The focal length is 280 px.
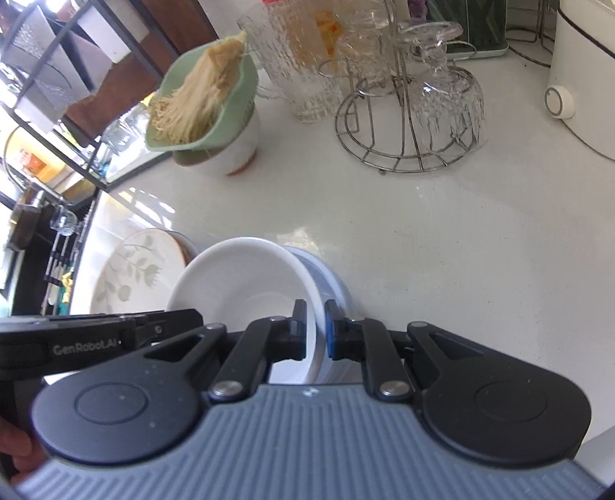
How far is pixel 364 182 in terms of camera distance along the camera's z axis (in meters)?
0.286

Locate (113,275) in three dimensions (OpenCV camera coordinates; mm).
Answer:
(-260, 51, 304)

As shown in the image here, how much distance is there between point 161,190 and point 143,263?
149 mm

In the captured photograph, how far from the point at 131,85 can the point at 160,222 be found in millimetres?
261

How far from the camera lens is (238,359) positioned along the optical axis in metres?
0.069

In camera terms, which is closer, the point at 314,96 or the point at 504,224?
the point at 504,224

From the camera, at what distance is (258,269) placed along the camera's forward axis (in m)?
0.165

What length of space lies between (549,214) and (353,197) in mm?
205

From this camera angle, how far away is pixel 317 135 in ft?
1.107

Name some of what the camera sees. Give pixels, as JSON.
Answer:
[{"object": "pale blue bowl", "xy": [333, 285]}]

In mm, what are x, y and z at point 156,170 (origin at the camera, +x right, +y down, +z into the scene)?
(-273, -115, 437)

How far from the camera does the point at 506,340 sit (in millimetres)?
178

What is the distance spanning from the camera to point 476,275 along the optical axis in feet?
0.690

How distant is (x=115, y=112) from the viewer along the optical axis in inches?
16.30

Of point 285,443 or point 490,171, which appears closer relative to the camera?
point 285,443

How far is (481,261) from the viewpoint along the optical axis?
214mm

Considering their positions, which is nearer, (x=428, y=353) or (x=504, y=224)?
(x=428, y=353)

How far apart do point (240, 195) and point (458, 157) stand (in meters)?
0.253
